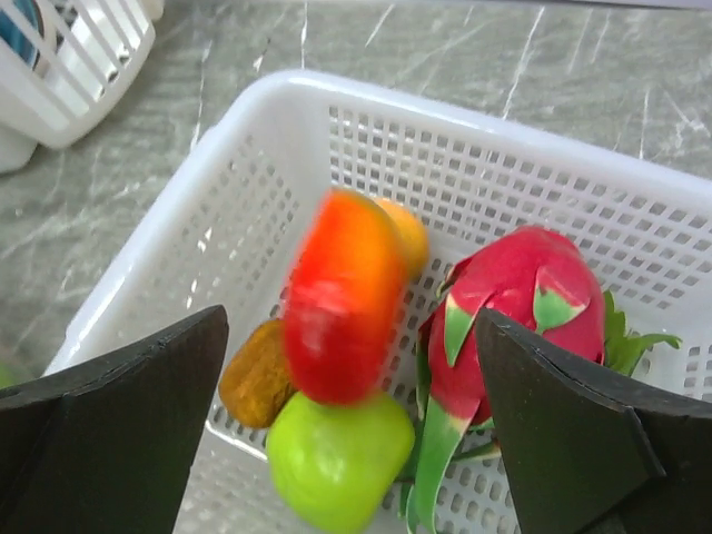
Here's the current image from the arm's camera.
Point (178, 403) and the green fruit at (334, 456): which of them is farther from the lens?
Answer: the green fruit at (334, 456)
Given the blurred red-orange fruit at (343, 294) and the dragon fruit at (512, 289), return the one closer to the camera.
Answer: the blurred red-orange fruit
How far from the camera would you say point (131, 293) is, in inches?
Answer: 8.9 inches
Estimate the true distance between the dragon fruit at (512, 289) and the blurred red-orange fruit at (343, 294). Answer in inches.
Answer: 3.5 inches
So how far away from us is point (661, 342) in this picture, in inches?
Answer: 11.4 inches
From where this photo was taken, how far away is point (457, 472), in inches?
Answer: 10.6 inches
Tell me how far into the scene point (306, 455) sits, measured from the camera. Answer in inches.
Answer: 8.2 inches
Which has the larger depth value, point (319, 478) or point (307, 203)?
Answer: point (307, 203)
